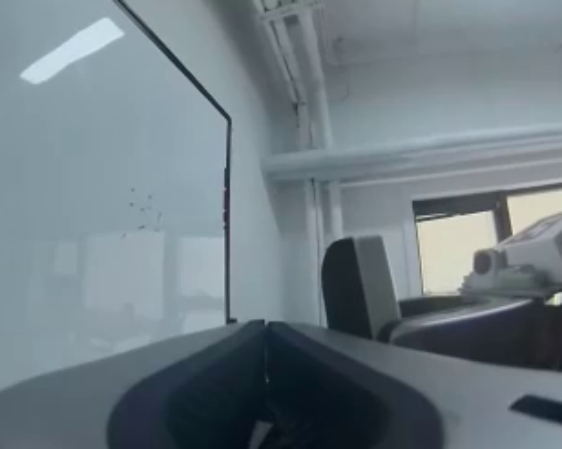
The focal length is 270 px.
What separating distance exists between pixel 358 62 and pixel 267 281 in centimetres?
220.7

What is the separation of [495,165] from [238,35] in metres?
2.50

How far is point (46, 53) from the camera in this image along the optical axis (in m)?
0.23

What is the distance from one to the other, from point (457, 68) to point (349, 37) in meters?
1.14

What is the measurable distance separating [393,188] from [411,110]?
0.73 metres

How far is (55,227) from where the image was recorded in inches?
10.76

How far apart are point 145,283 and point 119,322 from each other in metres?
0.08

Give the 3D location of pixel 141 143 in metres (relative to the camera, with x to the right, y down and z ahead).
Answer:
(-0.239, -0.135, 0.423)

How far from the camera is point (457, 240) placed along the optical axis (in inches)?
92.30

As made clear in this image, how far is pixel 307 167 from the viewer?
1.99 metres

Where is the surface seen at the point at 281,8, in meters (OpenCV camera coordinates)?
(0.018, -1.289, 1.348)

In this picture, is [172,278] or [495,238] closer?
[172,278]

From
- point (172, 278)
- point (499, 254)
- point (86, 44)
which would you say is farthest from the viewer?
point (172, 278)

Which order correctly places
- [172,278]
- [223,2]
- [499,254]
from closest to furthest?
[499,254]
[172,278]
[223,2]

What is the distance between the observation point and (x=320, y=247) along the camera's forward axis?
222.3 centimetres

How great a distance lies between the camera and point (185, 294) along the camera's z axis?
534 millimetres

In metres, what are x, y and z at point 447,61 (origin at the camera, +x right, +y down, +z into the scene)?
(1.712, -1.588, 2.243)

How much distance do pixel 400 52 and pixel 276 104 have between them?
1384mm

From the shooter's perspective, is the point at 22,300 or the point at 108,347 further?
the point at 108,347

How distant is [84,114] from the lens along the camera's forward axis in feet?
1.01

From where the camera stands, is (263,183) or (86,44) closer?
(86,44)

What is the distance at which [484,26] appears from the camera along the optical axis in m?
1.98

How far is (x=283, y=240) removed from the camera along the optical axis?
237.1cm
